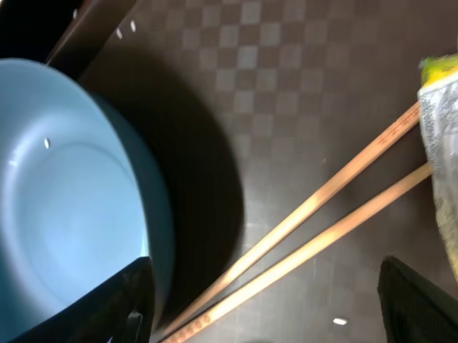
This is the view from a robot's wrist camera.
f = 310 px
the blue dish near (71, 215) distance from fingertips: 18.3 cm.
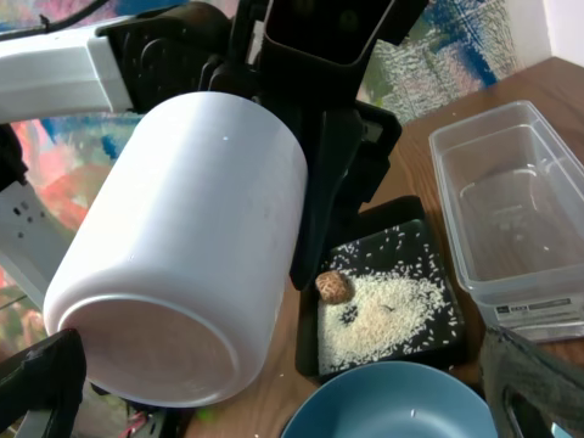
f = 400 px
the small light-blue bowl near (393, 399) distance from fingertips: 33.3 cm.
